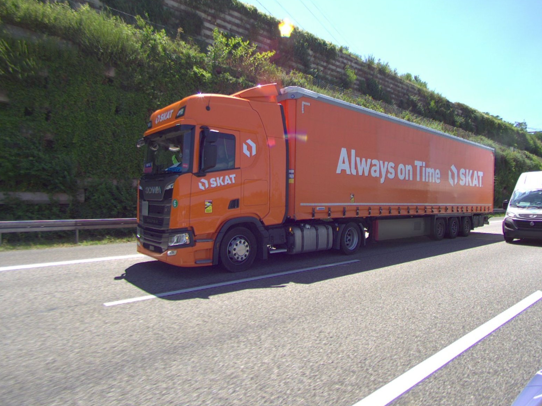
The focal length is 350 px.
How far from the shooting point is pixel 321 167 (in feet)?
28.3

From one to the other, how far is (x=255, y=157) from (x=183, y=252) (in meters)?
2.44

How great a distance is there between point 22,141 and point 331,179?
11.4 m

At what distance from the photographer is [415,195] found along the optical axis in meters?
11.7

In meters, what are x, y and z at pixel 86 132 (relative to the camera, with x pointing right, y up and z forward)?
(-7.69, 2.82, 14.35)

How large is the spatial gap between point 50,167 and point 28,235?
2548mm

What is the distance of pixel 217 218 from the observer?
268 inches

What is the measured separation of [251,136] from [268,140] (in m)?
0.52

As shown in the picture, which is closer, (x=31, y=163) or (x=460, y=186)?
(x=31, y=163)

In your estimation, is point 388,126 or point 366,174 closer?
point 366,174

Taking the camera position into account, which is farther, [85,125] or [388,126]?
[85,125]

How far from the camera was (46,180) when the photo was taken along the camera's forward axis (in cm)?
1308

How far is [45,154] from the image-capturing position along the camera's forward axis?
13.3 metres

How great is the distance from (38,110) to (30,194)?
324 centimetres

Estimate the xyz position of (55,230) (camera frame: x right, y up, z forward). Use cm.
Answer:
(-769, -94, 1234)

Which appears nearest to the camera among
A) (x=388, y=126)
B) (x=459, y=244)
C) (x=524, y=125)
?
(x=388, y=126)

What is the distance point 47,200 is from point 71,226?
3408mm

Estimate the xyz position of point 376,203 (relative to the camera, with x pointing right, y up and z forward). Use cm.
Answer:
(311, -1, 1019)

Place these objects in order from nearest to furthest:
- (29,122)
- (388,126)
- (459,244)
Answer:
(388,126)
(459,244)
(29,122)

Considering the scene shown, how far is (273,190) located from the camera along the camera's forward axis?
7.67m

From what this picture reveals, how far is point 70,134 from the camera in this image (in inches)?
550

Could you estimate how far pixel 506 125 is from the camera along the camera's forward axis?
227 ft

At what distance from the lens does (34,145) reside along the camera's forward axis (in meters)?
12.9
